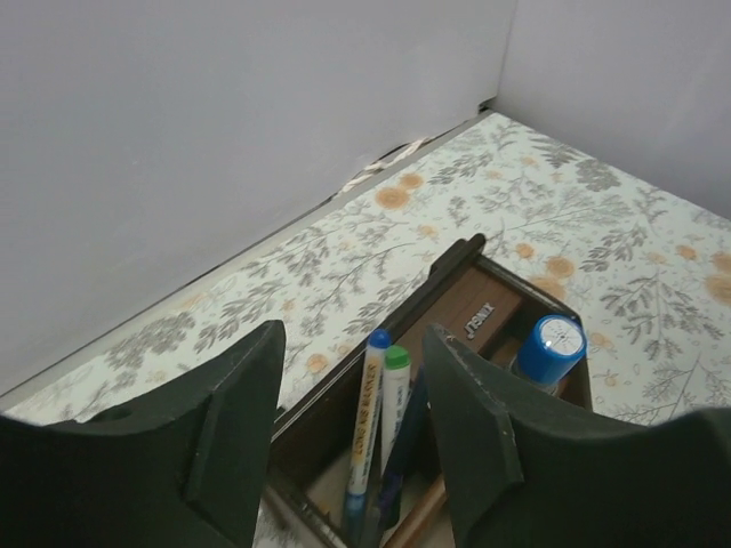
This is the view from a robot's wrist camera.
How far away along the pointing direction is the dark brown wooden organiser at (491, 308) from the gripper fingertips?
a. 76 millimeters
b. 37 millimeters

a

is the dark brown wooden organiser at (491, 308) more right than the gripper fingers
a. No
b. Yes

b

